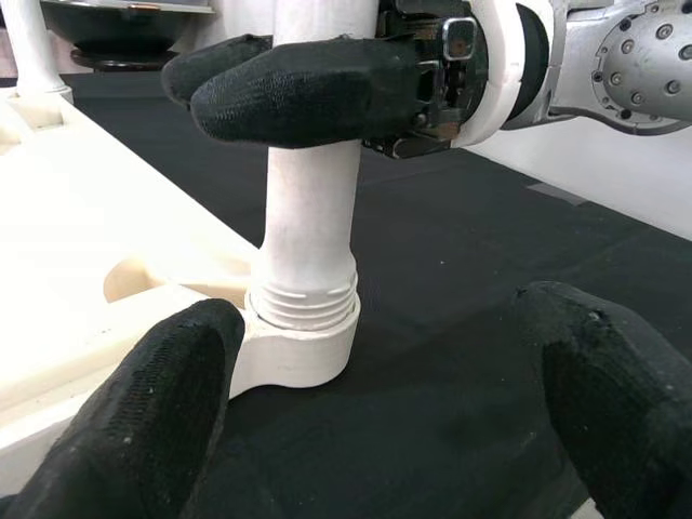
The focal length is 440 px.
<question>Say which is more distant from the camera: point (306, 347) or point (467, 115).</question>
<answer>Point (306, 347)</answer>
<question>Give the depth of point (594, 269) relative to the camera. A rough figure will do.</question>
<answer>Roughly 356 mm</answer>
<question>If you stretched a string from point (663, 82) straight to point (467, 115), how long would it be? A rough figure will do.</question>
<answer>Roughly 78 mm</answer>
